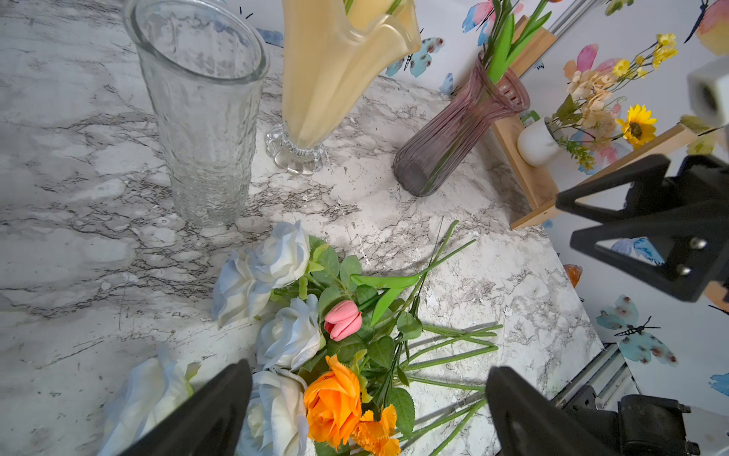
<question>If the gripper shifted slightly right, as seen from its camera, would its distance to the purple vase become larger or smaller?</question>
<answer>smaller</answer>
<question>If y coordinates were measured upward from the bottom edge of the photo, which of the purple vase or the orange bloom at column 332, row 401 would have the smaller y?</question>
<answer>the orange bloom</answer>
